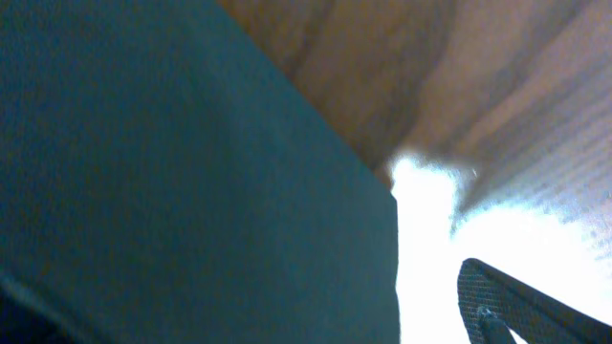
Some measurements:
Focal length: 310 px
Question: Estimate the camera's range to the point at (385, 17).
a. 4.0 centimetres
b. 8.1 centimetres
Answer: b

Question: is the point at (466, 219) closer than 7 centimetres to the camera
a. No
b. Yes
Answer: a

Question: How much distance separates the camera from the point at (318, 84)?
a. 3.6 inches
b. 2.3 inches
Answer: a

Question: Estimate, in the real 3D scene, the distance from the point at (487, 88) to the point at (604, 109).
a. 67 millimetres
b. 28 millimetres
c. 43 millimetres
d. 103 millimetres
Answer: b

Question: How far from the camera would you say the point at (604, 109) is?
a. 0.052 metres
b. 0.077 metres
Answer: b

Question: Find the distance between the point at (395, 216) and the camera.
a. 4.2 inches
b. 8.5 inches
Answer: a

